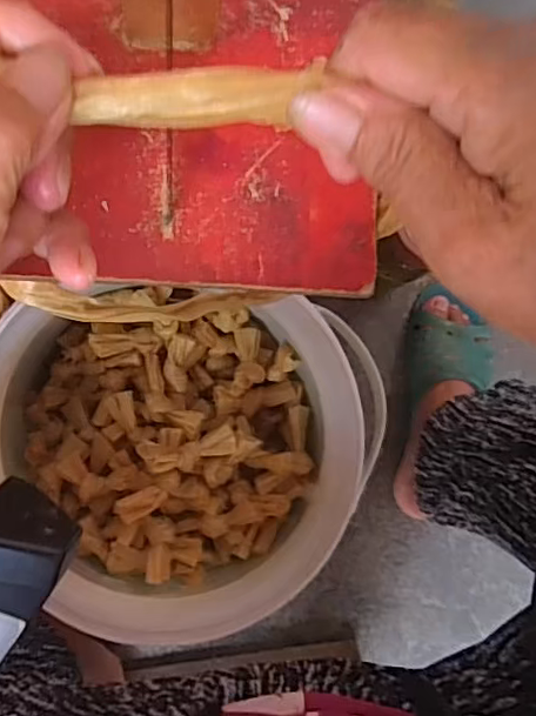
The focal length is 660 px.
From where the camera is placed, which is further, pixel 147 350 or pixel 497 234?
pixel 147 350

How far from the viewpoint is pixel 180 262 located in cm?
24.5

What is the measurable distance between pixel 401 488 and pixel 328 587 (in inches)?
5.03

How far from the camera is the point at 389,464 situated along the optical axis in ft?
2.295

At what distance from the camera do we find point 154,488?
484mm

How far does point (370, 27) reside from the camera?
15.9cm

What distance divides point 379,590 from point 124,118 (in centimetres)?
63.5

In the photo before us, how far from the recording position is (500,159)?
153 millimetres

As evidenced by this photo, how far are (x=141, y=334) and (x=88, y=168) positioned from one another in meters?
0.282

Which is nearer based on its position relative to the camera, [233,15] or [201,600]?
[233,15]

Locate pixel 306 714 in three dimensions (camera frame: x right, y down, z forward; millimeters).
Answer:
(16, 167, 319)

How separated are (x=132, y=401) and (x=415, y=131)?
390 mm

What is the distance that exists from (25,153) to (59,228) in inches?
1.74

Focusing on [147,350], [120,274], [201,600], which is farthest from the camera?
[147,350]

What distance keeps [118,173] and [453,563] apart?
598 millimetres

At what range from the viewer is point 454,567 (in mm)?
711

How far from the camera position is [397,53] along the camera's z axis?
156mm

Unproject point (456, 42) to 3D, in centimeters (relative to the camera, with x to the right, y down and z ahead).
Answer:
(4.1, -6.9, 14.9)

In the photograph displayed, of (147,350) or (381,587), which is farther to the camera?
(381,587)

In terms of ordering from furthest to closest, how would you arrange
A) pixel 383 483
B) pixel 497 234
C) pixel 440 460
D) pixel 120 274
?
pixel 383 483 > pixel 440 460 > pixel 120 274 > pixel 497 234

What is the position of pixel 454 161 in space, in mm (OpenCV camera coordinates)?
(44, -47, 163)

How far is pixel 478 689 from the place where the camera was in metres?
0.364

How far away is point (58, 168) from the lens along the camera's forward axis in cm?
16.9
